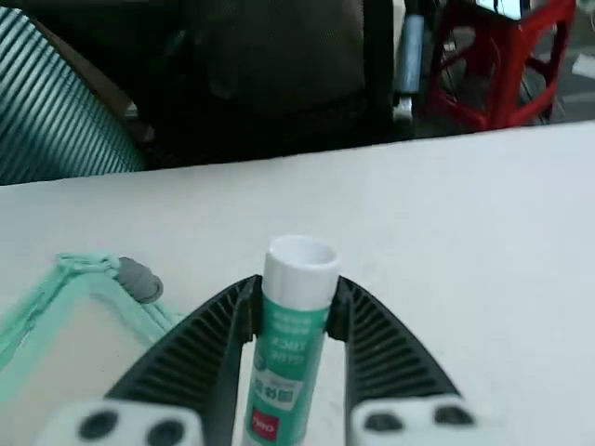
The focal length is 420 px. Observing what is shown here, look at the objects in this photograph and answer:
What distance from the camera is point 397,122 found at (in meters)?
0.643

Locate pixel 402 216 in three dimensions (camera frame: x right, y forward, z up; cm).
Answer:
(10.7, 47.2, 0.8)

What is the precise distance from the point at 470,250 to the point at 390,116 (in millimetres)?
282

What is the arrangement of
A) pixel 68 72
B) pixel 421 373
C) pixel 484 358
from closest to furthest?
pixel 421 373
pixel 484 358
pixel 68 72

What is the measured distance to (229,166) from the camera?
0.504 metres

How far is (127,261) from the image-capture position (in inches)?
17.55

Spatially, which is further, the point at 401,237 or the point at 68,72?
the point at 68,72

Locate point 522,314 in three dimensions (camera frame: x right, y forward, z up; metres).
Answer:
(0.204, 0.398, -0.086)

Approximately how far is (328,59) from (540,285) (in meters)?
0.381

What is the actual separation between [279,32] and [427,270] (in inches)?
13.48

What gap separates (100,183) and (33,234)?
95mm

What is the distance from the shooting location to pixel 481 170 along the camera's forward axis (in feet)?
1.644

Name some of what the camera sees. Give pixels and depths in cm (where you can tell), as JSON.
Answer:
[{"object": "dark upholstered chair", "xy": [280, 66], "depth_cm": 57.4}, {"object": "shiny metal post", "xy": [410, 50]}, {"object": "blue-grey ribbed panel", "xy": [56, 102], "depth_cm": 107.0}]

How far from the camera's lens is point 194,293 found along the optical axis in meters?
0.412

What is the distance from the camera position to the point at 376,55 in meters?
0.559

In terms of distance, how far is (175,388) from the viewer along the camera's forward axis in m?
0.090

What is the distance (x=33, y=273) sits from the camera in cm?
45.8

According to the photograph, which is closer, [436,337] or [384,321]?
[384,321]
